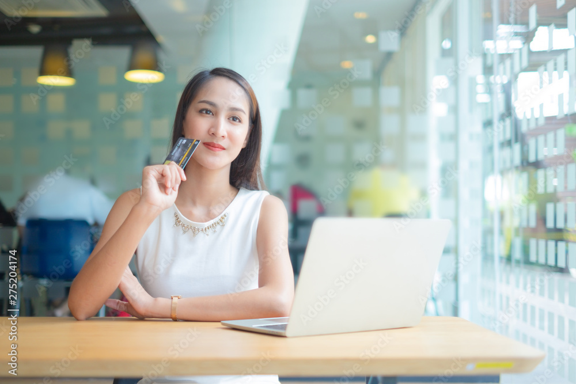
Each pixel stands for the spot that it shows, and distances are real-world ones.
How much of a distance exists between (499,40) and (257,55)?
1.51m

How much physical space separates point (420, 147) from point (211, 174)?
200 centimetres

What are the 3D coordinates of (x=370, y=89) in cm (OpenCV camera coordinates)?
(55, -68, 320)

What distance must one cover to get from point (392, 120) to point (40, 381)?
248 centimetres

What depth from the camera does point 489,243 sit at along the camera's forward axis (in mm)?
3164

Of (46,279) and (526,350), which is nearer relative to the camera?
(526,350)

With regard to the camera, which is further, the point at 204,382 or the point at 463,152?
the point at 463,152

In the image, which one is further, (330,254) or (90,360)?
(330,254)

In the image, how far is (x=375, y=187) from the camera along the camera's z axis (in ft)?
10.5

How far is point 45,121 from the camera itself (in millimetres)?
3217

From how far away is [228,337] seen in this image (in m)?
0.91

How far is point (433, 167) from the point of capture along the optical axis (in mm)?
3260

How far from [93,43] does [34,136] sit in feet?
2.39

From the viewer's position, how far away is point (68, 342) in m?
0.86

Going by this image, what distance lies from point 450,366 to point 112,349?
55 centimetres

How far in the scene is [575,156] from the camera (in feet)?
7.19

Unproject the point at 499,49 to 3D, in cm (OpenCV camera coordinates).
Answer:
(130, -88, 299)

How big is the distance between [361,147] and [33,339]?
2.56 metres

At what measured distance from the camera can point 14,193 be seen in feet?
10.6

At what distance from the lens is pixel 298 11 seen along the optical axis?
10.7 ft

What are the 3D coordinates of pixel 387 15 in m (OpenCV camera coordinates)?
(0.67, -1.18, 3.25)

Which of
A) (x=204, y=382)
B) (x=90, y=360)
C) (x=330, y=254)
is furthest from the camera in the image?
(x=204, y=382)

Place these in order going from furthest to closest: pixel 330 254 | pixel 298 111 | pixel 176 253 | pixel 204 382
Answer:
pixel 298 111 > pixel 176 253 > pixel 204 382 > pixel 330 254
